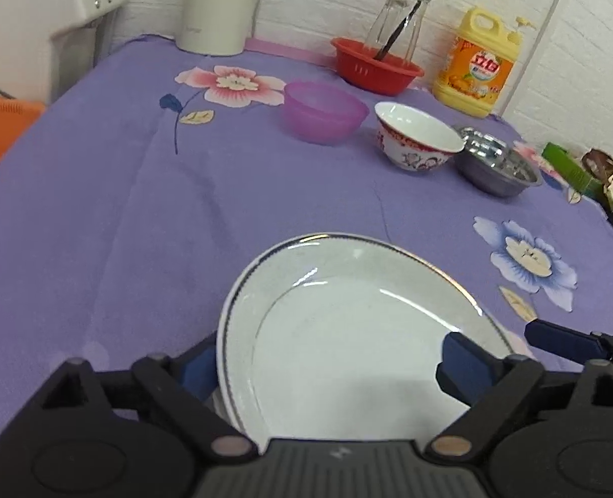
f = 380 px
What distance is the purple floral tablecloth located at <105, 223> from the camera at in m? Leave out the unit.
Answer: 0.236
So how far away from us is pixel <532, 477> in this picture in m? Leave out the unit.
Answer: 0.045
distance the purple floral tablecloth located at <105, 223> and pixel <500, 273>
In m, please. Leave out the unit.
Answer: 0.333
What distance separates pixel <111, 338> from pixel <460, 210> in m? Leave out the unit.
Answer: 0.349
Tell me which of pixel <460, 210> and pixel <111, 338> is more distant from the lens.
Answer: pixel <460, 210>
From the camera's point of view, which is nearer: pixel <105, 111> or pixel <311, 2>?
Answer: pixel <105, 111>
Identify the one closer to the camera: pixel <141, 211> or pixel <500, 273>.
Answer: pixel <141, 211>
